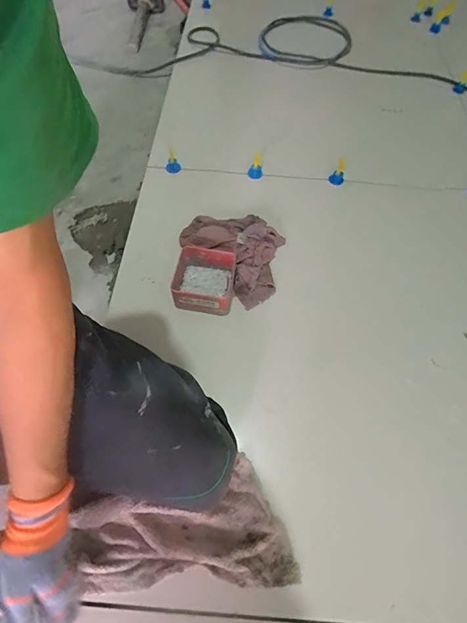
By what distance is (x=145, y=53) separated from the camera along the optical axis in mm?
1135

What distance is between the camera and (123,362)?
43.1cm

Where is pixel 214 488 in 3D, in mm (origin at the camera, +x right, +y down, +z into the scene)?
(-21, 203, 434)

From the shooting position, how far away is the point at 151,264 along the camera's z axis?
28.02 inches

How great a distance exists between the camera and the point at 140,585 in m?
0.473

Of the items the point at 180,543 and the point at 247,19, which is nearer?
the point at 180,543

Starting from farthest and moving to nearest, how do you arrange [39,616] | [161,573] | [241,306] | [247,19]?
[247,19], [241,306], [161,573], [39,616]

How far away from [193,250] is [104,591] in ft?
1.663

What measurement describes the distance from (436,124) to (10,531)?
3.753 feet

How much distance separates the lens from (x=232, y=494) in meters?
0.522

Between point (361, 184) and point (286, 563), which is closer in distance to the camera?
point (286, 563)

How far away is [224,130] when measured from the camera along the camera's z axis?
3.422 feet

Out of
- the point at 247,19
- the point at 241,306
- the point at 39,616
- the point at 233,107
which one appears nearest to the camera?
the point at 39,616

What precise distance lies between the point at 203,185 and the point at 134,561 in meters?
0.680

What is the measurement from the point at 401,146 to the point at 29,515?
1143mm

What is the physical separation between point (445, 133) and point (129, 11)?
3.113ft

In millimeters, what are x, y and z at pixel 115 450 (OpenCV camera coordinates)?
(-127, 149, 406)

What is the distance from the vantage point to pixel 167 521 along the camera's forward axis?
51.2 cm

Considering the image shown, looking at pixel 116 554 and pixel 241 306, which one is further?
pixel 241 306

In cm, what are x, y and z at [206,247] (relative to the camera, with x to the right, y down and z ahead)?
(-4.9, -11.7, 69.6)

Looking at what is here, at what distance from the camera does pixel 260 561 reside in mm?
487

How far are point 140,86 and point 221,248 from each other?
1.956 ft

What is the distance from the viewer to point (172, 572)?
1.540ft
